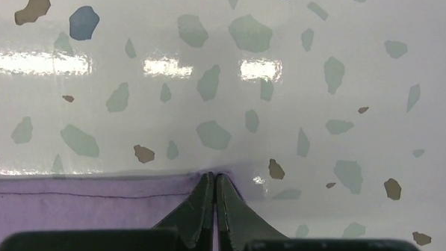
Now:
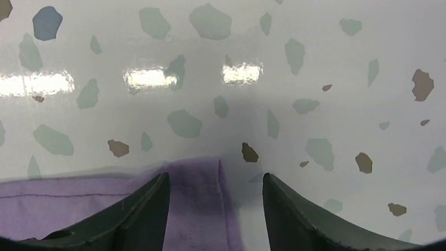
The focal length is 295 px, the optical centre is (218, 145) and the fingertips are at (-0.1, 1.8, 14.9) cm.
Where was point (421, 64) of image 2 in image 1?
out of view
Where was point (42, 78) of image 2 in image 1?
[74, 77]
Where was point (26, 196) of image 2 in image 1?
[48, 193]
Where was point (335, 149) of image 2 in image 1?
[365, 173]
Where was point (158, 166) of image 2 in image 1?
[183, 175]
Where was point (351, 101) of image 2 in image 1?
[387, 125]
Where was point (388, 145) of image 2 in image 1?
[421, 173]
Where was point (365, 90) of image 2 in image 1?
[403, 116]
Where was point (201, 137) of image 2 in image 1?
[228, 150]
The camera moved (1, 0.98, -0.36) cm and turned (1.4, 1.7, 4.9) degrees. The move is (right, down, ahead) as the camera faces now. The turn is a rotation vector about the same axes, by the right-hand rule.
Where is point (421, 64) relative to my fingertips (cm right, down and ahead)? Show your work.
In image 1: out of view, so can't triangulate
Depth ≈ 15.2 cm
Right of the camera ≈ 10.7 cm
Down from the camera ≈ -4.3 cm
From the fingertips = (right, down, depth) - fingertips = (10.7, -4.3, 15.2) - (-0.1, 1.8, 14.9) = (10.8, -6.1, 0.3) cm
Between the fingers? no
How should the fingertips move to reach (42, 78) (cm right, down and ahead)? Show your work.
In image 1: (74, 77)
Lens distortion: small
Without the rotation = (74, 77) rotated by (-1.4, -1.7, -4.9) degrees = (59, 97)
Parallax in y = 97 - 78 = 19 px
Pixels from centre = 97 - 145 = -48 px
Depth = (focal length × move down - pixels from centre × move ahead) / parallax = (295 × 0.98 - (-48) × (-0.36)) / 19 = (289.1 - 17.28) / 19 = 271.82 / 19 = 14.3 cm
Right of the camera = (x - centre x) × depth / focal length = (42 - 218) × 14.3 / 295 = -8.5 cm
Down from the camera = (y - centre y) × depth / focal length = (78 - 145) × 14.3 / 295 = -3.2 cm
From the fingertips = (right, down, depth) - fingertips = (-8.5, -3.2, 14.3) - (-0.1, 1.8, 14.9) = (-8.4, -5.0, -0.6) cm
Between the fingers? no
